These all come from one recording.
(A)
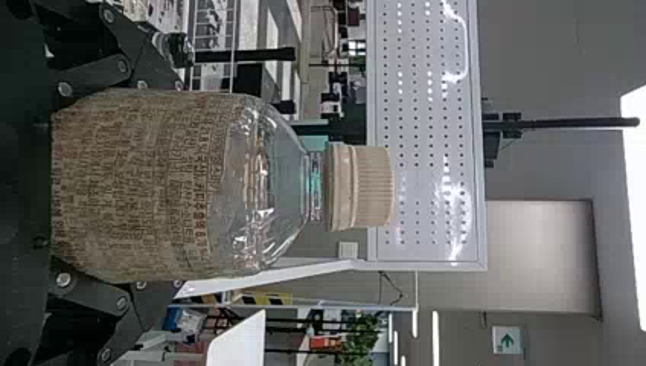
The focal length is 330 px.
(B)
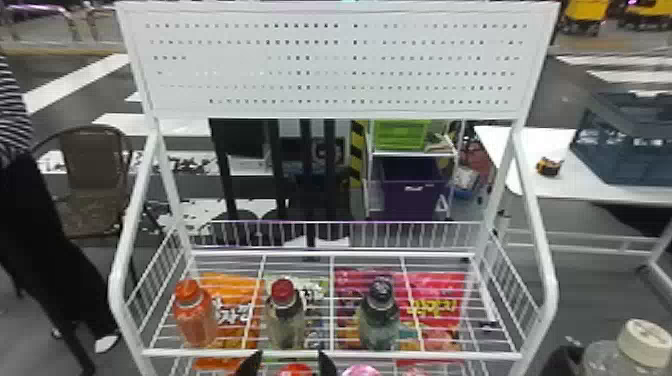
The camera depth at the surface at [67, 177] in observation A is 8.9 centimeters.
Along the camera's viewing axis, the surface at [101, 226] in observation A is 9.0 centimeters out.
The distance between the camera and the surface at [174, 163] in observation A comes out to 9.0 centimeters.
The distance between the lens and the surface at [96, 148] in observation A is 9.0 centimeters.
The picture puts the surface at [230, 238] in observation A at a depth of 9.6 centimeters.
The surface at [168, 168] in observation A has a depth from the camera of 8.9 centimeters.
